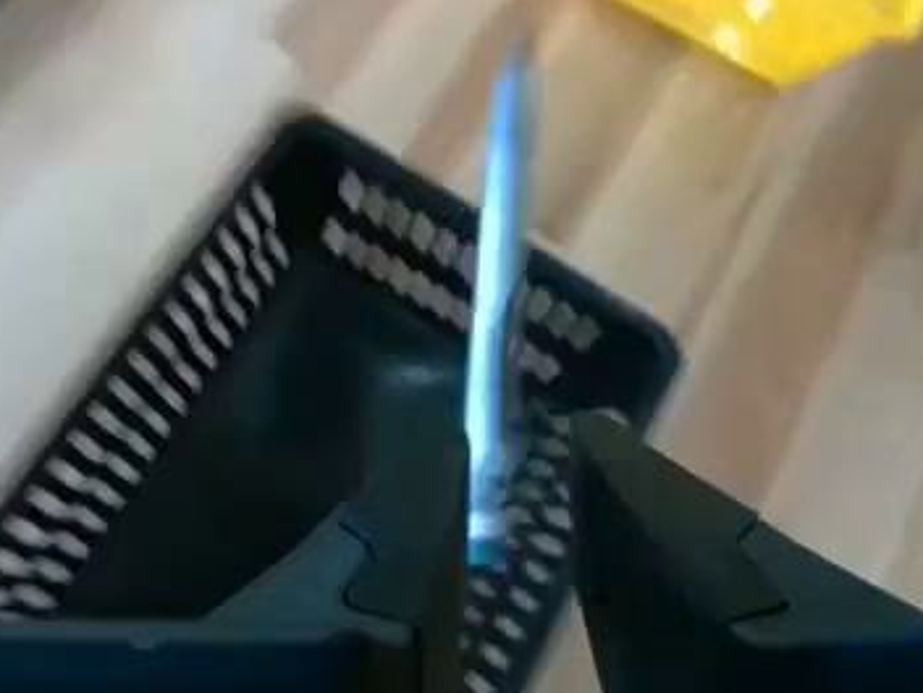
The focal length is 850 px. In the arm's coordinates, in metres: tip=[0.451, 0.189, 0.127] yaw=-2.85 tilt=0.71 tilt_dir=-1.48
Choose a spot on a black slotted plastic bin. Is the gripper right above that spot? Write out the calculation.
Black slotted plastic bin: at (229, 513)
Spot straight below the gripper: (405, 540)
Offset right in the picture ≈ -0.047 m
Offset up in the picture ≈ 0.006 m
Picture right, in the arm's axes = (cos(yaw), sin(yaw)) = (cos(-2.85), sin(-2.85)) = (-0.958, -0.287)
Picture up, in the arm's axes = (-sin(yaw), cos(yaw)) = (0.287, -0.958)
Move = offset right · picture right + offset up · picture up = -0.047 · (-0.958, -0.287) + 0.006 · (0.287, -0.958) = (0.047, 0.008) m
Target = tip + move = (0.451, 0.189) + (0.047, 0.008) = (0.498, 0.197) m
Distance to move = √(0.047² + 0.008²) = 0.048 m
Lined up (within 0.02 m)? 0.048 ≥ 0.02, so no
